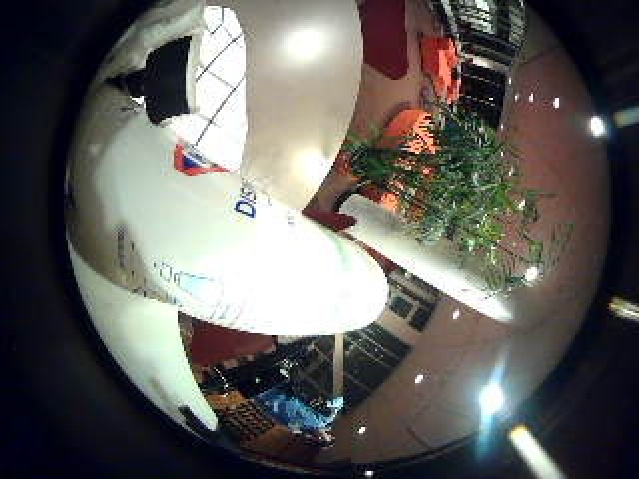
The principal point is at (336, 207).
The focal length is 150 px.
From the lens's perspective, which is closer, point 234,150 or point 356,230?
point 234,150

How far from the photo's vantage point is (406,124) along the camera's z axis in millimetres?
2041

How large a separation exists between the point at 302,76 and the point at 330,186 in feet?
5.019

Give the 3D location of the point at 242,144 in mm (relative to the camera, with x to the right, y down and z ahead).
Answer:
(-159, -91, 216)

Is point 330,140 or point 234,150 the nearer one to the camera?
point 234,150

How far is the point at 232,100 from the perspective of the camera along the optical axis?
0.168 metres

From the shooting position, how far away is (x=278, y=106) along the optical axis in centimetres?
24.8

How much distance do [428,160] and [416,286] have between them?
222.12 inches

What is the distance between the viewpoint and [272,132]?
26.4 cm

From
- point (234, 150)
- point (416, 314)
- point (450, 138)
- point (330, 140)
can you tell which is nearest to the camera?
point (234, 150)

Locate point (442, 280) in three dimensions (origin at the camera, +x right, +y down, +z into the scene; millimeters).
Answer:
(975, 761, 1127)

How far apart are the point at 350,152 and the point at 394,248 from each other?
1051mm

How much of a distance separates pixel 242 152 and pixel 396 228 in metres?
1.552

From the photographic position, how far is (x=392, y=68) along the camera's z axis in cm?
50.7

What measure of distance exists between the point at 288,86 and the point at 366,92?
1732 mm

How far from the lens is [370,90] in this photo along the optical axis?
1589 mm

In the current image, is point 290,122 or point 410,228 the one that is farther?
point 410,228

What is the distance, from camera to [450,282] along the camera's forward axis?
1070mm

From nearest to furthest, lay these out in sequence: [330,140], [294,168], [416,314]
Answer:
[294,168] < [330,140] < [416,314]

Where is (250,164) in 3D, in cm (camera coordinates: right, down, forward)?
(-16.7, -6.6, 25.9)

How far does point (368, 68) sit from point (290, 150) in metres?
1.859

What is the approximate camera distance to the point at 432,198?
0.850 metres

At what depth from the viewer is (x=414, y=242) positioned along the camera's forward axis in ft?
4.490
